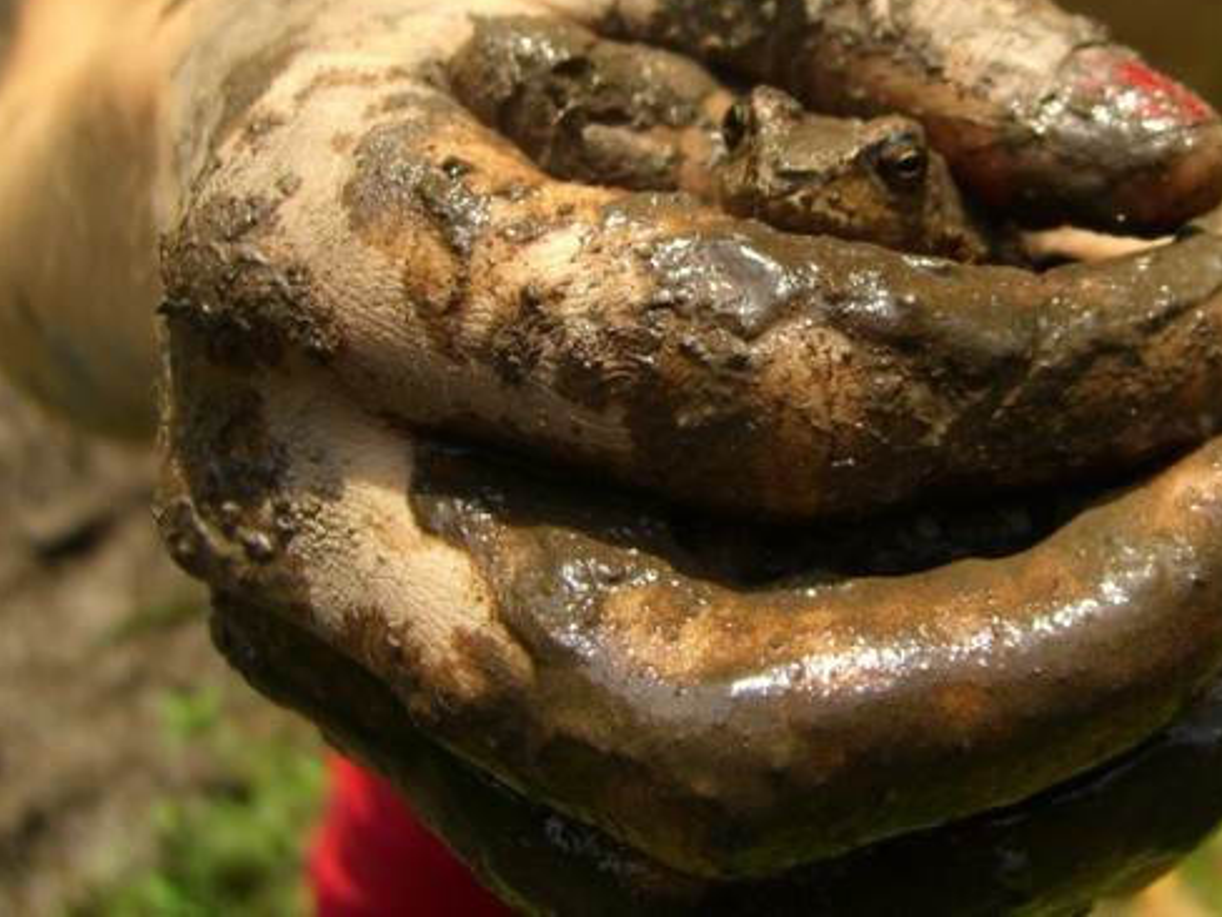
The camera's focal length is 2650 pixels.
the brown frog @ (845, 179) distance to camera (cm) = 21.7
